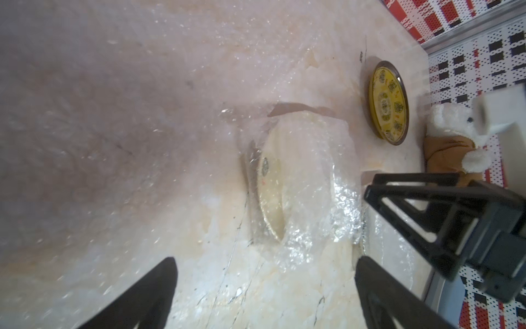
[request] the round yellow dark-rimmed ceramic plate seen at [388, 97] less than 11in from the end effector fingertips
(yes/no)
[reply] No
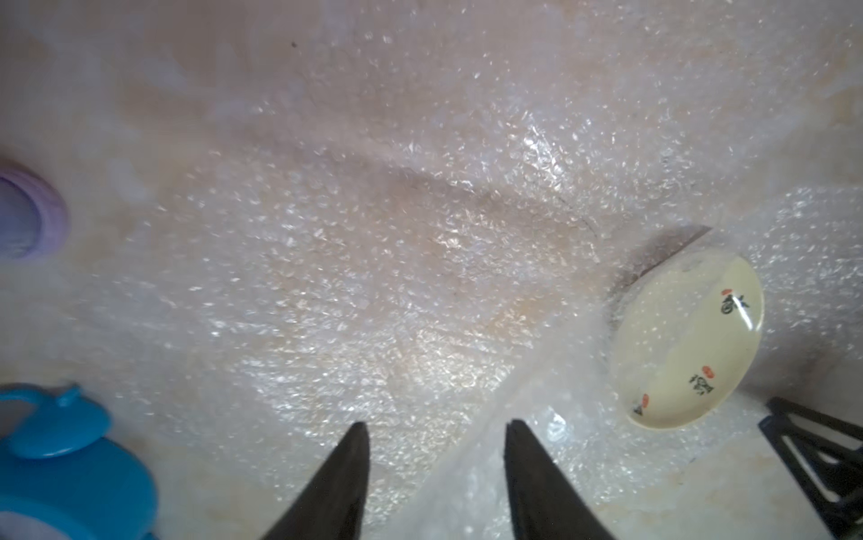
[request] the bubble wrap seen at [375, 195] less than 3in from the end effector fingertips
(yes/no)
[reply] No
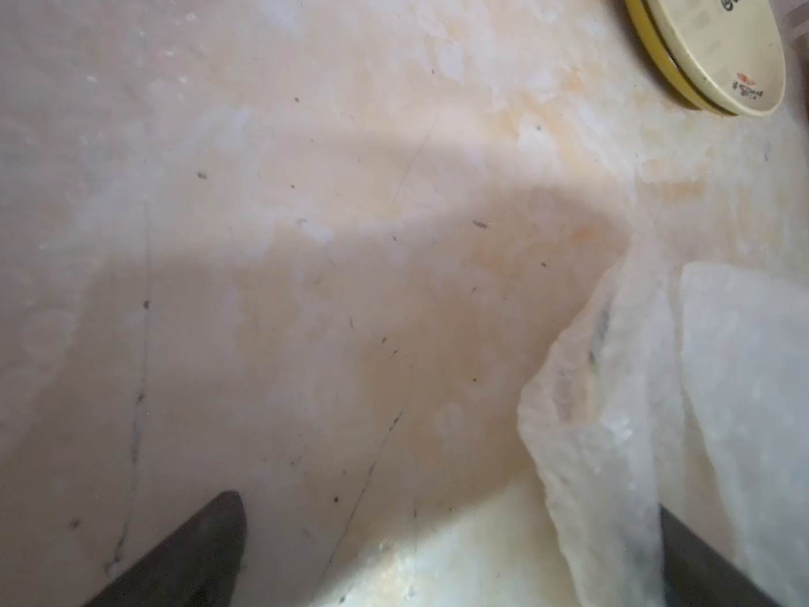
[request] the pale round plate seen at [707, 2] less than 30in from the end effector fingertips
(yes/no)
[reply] Yes
